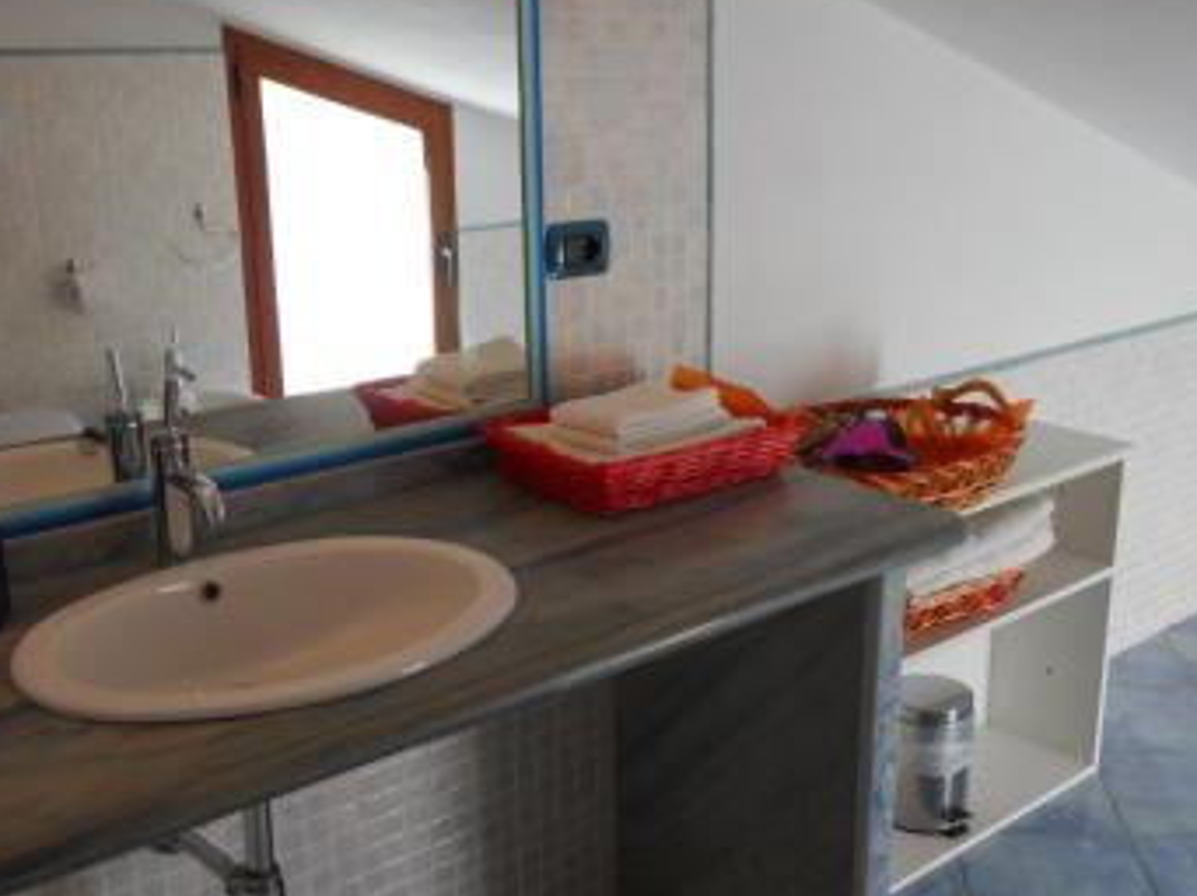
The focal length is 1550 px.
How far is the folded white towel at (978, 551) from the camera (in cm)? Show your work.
Edge pixels: (908, 574), (1054, 525)
Actual span ≈ 24.8 cm
Span in pixels = √((1054 − 908)² + (574 − 525)²) = 154 px
Depth = focal length × actual span ÷ span in pixels = 1550 × 24.8 ÷ 154 = 249.6 cm
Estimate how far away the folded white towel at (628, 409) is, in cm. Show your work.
Edge pixels: (552, 424), (720, 401)
Actual span ≈ 21.8 cm
Span in pixels = √((720 − 552)² + (424 − 401)²) = 170 px
Depth = focal length × actual span ÷ span in pixels = 1550 × 21.8 ÷ 170 = 198.8 cm
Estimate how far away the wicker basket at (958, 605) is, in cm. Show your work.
Edge pixels: (904, 621), (1025, 578)
Actual span ≈ 20.7 cm
Span in pixels = √((1025 − 904)² + (621 − 578)²) = 128 px
Depth = focal length × actual span ÷ span in pixels = 1550 × 20.7 ÷ 128 = 250.7 cm
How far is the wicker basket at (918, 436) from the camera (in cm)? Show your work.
Edge pixels: (806, 411), (1011, 469)
Actual span ≈ 32.8 cm
Span in pixels = √((1011 − 806)² + (469 − 411)²) = 213 px
Depth = focal length × actual span ÷ span in pixels = 1550 × 32.8 ÷ 213 = 238.7 cm
